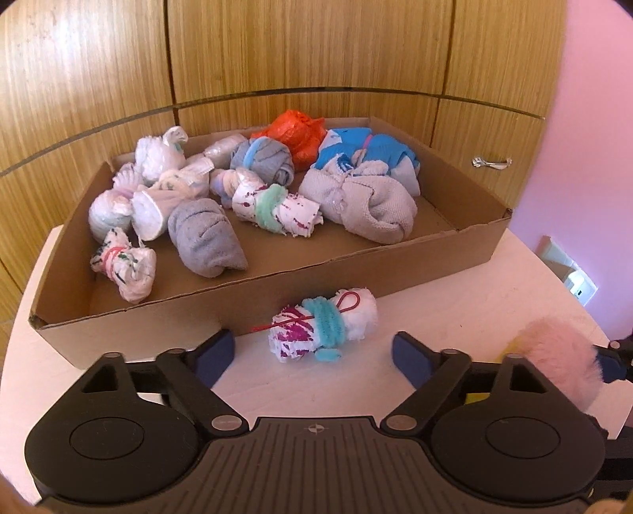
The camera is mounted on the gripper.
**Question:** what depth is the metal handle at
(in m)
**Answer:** 0.447

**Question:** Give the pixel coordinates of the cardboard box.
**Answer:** <277, 283>

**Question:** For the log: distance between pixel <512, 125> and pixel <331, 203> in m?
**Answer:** 0.451

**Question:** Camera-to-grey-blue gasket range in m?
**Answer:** grey-blue gasket not visible

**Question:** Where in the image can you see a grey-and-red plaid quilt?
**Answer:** not in this picture

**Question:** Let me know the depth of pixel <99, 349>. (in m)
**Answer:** 0.117

